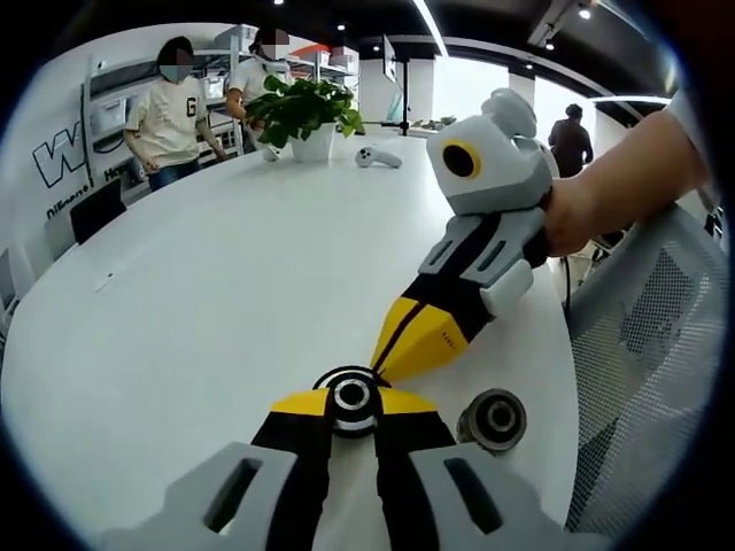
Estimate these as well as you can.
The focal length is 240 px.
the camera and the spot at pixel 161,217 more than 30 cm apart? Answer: Yep.
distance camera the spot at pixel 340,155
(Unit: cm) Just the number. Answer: 79
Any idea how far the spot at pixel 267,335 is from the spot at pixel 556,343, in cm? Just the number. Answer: 25
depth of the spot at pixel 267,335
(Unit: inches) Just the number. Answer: 7
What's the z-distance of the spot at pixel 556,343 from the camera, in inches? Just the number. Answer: 7
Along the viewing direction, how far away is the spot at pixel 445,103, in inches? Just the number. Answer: 146
